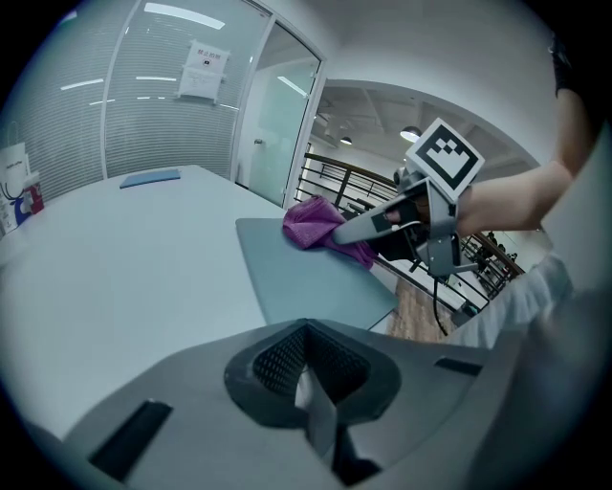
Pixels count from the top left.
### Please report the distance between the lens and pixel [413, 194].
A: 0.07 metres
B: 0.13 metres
B: 0.13 metres

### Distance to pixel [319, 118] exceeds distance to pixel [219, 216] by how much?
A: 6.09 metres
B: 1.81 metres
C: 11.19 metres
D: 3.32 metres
D: 3.32 metres

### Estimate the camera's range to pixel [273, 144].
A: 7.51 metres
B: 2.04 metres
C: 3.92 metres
B: 2.04 metres

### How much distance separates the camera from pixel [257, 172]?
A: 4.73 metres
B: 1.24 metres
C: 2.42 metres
C: 2.42 metres

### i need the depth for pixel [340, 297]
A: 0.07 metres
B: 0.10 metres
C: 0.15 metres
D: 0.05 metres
C: 0.15 metres

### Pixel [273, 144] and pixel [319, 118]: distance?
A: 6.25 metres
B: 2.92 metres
B: 2.92 metres

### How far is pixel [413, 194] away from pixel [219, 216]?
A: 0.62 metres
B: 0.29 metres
B: 0.29 metres

